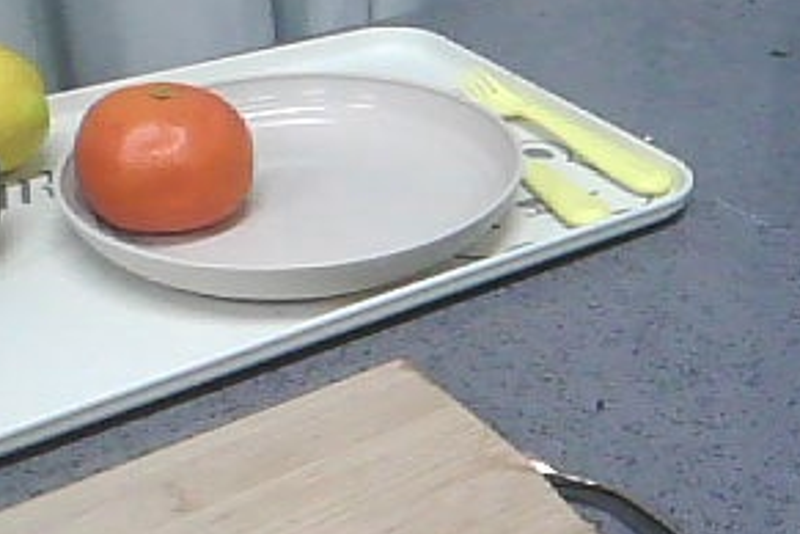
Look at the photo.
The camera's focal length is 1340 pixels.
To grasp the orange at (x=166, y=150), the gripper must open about 2.7 inches.
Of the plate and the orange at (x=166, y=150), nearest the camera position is the orange.
